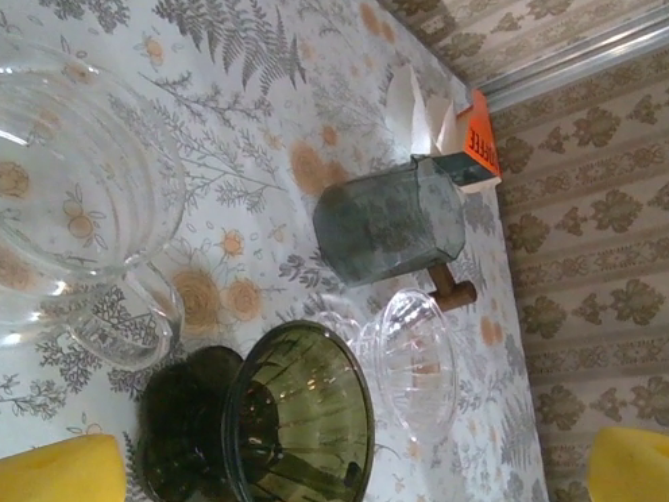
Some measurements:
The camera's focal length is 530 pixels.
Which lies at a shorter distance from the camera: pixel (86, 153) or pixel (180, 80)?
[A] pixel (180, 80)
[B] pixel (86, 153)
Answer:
[B] pixel (86, 153)
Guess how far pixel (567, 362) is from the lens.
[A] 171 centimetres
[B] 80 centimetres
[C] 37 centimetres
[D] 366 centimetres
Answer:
[B] 80 centimetres
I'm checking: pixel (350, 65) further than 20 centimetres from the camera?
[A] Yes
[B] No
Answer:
[A] Yes
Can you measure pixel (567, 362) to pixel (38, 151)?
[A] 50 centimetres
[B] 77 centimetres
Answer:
[B] 77 centimetres
